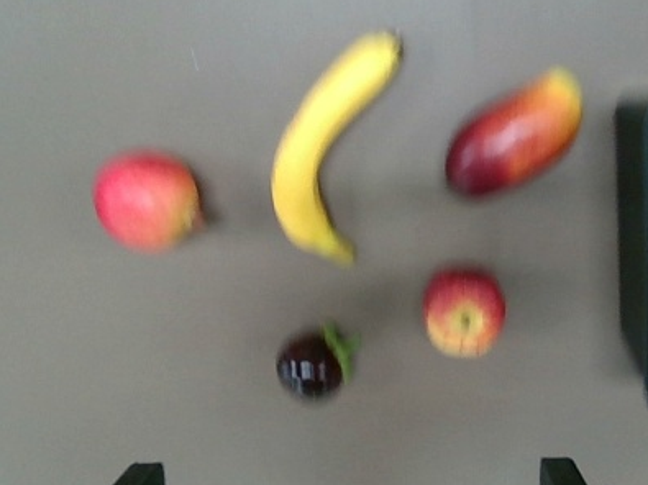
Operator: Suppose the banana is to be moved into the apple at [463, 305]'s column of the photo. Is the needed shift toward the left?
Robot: no
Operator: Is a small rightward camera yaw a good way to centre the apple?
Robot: yes
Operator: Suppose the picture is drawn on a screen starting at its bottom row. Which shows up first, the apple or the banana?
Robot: the apple
